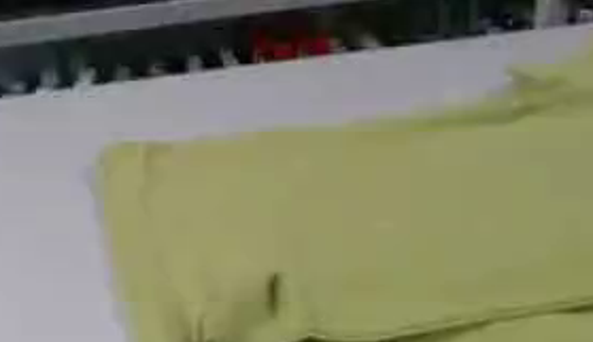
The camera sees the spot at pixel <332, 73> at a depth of 56.7cm.
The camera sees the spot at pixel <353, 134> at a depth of 42.0cm.
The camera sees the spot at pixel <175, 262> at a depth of 30.4cm.
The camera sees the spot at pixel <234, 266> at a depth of 29.7cm.
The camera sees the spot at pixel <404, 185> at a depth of 35.9cm.
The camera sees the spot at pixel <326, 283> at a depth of 28.3cm.
